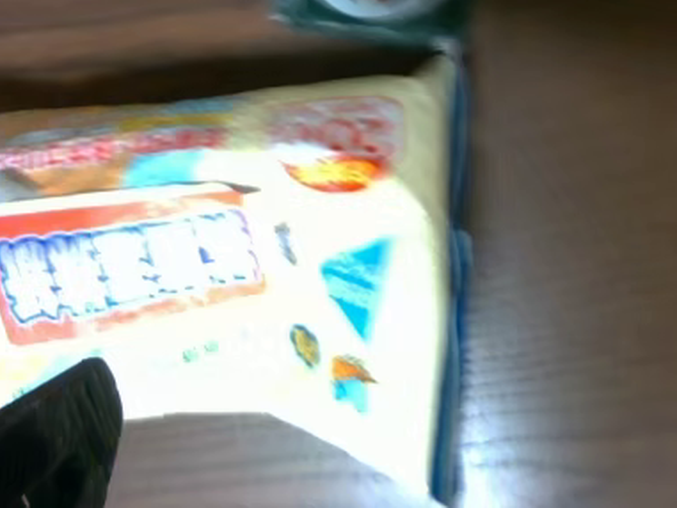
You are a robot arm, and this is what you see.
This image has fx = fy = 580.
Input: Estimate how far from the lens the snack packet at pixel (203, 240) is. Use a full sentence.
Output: In this image, the depth of the snack packet at pixel (203, 240) is roughly 183 millimeters.
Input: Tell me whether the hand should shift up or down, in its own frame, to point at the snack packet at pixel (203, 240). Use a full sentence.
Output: In the gripper's own frame, pointing straight at the snack packet at pixel (203, 240) requires the gripper to move down.
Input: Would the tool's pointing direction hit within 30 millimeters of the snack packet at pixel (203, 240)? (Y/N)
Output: N
